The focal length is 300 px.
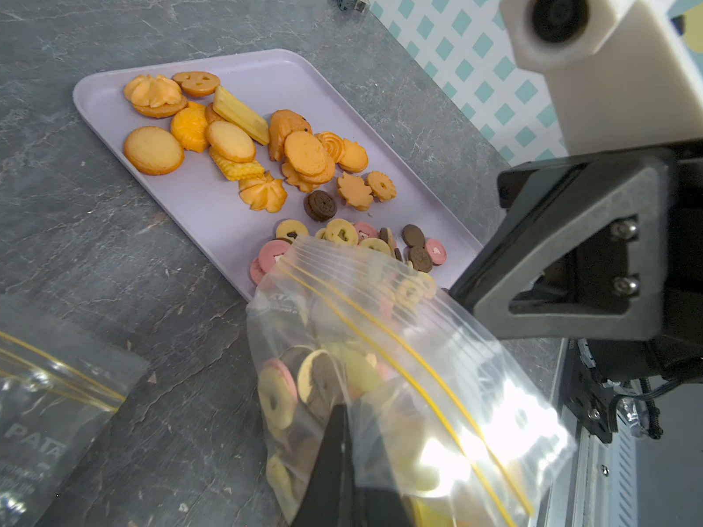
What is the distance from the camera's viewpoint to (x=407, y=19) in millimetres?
623

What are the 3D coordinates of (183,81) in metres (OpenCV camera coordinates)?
(-0.154, -0.157, 0.266)

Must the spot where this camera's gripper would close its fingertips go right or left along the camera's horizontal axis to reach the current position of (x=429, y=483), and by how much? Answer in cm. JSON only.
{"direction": "right", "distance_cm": 1.7}

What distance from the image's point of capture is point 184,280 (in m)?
0.211

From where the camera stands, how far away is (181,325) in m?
0.198

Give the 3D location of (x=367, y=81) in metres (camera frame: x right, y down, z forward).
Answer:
(0.026, -0.278, 0.472)

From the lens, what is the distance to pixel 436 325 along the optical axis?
89 millimetres

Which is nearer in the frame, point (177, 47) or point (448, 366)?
point (448, 366)

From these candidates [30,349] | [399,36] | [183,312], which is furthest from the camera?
[399,36]

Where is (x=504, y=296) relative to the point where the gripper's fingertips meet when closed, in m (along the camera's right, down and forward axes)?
(0.054, -0.037, 0.006)

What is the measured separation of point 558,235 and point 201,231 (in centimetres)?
22.9

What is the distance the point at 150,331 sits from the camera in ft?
0.619

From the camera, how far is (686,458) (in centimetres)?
41.1

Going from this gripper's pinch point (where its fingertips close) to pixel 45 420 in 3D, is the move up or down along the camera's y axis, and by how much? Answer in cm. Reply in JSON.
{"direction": "down", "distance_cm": 2.2}

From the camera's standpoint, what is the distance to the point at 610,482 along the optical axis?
1.054 feet

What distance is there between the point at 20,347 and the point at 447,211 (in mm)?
392

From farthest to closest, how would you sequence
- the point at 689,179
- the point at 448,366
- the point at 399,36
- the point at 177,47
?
the point at 399,36
the point at 177,47
the point at 689,179
the point at 448,366

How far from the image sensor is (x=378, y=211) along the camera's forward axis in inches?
13.29

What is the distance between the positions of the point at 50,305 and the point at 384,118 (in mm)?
421

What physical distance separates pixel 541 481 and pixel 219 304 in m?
0.202

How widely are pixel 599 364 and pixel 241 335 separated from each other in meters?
0.435

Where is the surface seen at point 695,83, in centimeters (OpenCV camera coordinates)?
(11.6, -5.7, 9.8)

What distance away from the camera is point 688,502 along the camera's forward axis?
14.58 inches

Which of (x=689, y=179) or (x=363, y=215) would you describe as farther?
(x=363, y=215)

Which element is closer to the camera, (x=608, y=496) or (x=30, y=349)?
(x=30, y=349)

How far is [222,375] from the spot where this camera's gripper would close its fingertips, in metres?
0.133

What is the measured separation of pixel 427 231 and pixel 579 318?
26.0 centimetres
